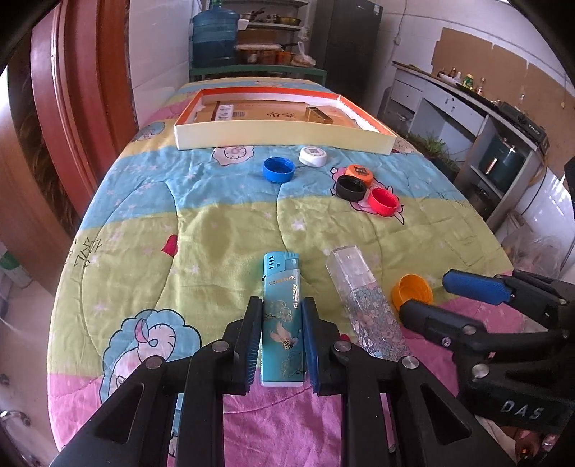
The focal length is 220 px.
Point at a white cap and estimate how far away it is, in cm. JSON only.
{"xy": [313, 156], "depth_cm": 22.3}
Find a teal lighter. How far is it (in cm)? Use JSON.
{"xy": [281, 323], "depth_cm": 11.5}
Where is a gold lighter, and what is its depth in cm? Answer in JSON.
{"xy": [319, 115], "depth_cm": 30.2}
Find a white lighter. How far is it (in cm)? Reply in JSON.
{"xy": [223, 111], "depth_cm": 28.9}
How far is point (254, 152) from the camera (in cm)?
23.6
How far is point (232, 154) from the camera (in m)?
0.229
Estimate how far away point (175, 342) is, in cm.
10.5
